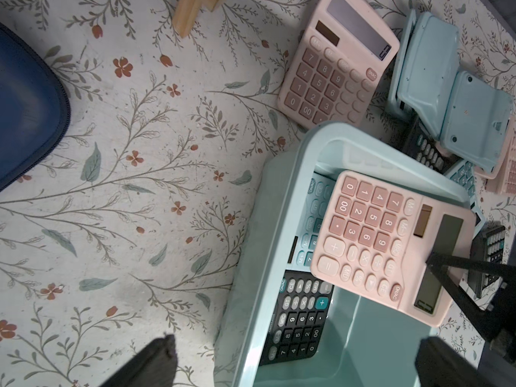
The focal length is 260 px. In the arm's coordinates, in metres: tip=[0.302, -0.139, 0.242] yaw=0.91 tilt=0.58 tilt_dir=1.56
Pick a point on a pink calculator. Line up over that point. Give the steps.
Pink calculator: at (383, 245)
Spot straight below the gripper: (200, 227)
Error right in the image ≈ 0.165 m
Error up in the image ≈ -0.011 m
Image right, in the arm's axes = (cos(yaw), sin(yaw)) = (cos(0.91), sin(0.91)) = (0.614, 0.790)
Image up, in the arm's axes = (-sin(yaw), cos(yaw)) = (-0.790, 0.614)
Move = error right · image right + error up · image up = 0.165 · (0.614, 0.790) + (-0.011) · (-0.790, 0.614) = (0.110, 0.124) m
New position = tip + move = (0.302, -0.139) + (0.110, 0.124) = (0.412, -0.015) m
Length of the move = √(0.110² + 0.124²) = 0.166 m
Lined up before moving (within 0.02 m)? 0.166 ≥ 0.02, so no
